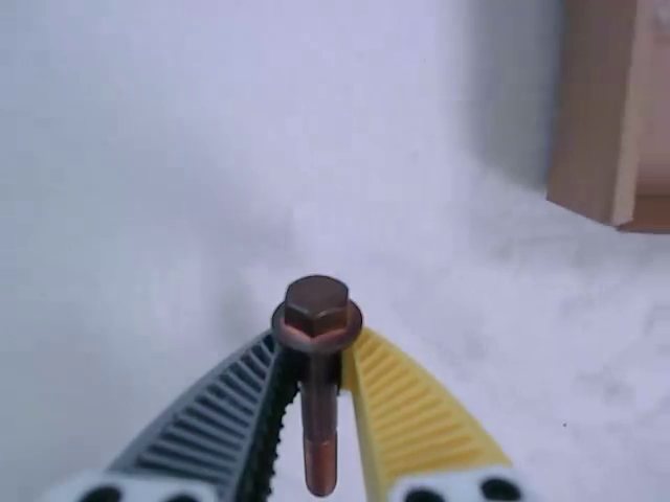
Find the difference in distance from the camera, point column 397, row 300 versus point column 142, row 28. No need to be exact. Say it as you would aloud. twenty-five millimetres
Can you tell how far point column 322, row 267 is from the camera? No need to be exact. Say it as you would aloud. one hundred seventy-three millimetres
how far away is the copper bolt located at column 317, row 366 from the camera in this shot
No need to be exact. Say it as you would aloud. one hundred twelve millimetres
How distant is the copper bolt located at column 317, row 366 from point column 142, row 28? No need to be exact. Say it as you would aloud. one hundred twenty millimetres
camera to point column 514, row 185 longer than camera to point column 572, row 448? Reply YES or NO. NO
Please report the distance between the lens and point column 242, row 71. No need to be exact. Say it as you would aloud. one hundred fifty-three millimetres
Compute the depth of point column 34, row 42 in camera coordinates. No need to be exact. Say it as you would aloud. one hundred fifty-three millimetres
